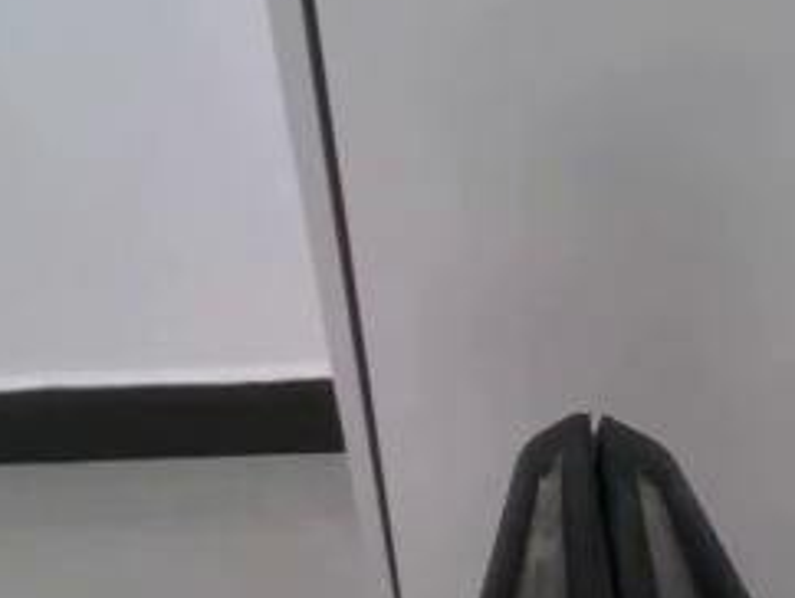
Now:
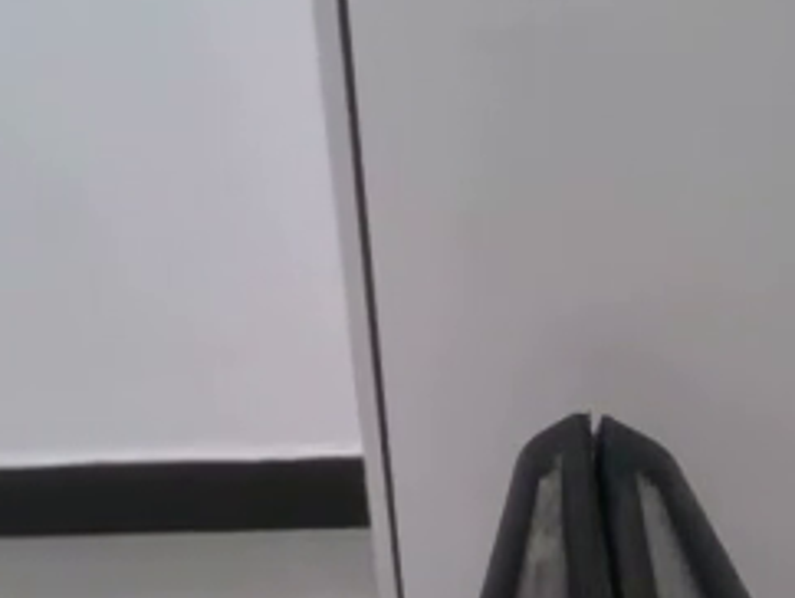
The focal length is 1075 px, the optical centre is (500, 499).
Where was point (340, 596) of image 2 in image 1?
[331, 538]
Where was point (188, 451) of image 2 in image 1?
[154, 374]
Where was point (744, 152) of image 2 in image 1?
out of view
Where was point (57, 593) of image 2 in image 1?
[15, 534]
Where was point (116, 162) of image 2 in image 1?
[39, 40]
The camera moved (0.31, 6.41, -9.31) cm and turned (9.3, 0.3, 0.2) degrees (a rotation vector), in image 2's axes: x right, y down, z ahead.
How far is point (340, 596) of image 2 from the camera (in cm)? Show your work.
In image 1: (331, 538)
Lens distortion: small
Corrected for the turn = (331, 538) rotated by (-9.3, -0.3, -0.2) degrees = (322, 716)
Disparity in y = 716 − 596 = 120 px
Pixels from centre = 716 − 499 = 217 px
Depth = (focal length × move down − pixels from centre × move ahead) / disparity = (1075 × 6.41 − 217 × (-9.31)) / 120 = (6890.75 − (-2020.27)) / 120 = 8911.02 / 120 = 74.3 cm
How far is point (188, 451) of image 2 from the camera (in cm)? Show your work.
In image 1: (154, 374)
Lens distortion: small
Corrected for the turn = (154, 374) rotated by (-9.3, -0.3, -0.2) degrees = (150, 550)
Disparity in y = 550 − 451 = 99 px
Pixels from centre = 550 − 499 = 51 px
Depth = (focal length × move down − pixels from centre × move ahead) / disparity = (1075 × 6.41 − 51 × (-9.31)) / 99 = (6890.75 − (-474.81)) / 99 = 7365.56 / 99 = 74.4 cm
